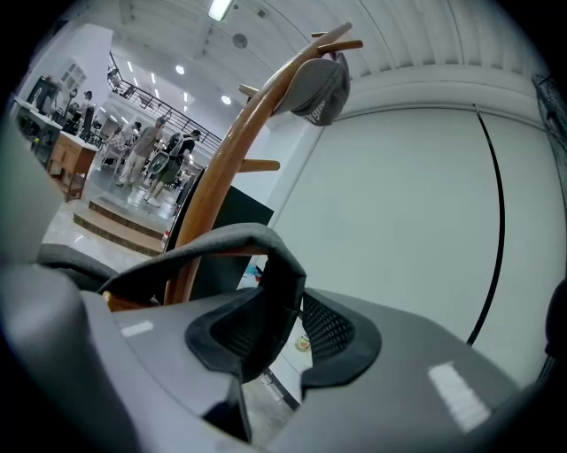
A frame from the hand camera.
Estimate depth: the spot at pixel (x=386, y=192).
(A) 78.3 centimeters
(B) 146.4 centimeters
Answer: A
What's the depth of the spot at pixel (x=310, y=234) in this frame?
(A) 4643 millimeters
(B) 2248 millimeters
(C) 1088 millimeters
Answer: C
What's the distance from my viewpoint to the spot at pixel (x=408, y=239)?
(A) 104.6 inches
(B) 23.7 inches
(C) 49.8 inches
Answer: B
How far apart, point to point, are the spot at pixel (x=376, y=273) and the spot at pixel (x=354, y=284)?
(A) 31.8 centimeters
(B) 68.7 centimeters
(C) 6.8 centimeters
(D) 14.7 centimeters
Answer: D
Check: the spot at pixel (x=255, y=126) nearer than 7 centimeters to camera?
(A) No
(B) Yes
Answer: A
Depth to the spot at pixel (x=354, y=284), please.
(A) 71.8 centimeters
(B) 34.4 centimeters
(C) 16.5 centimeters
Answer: A
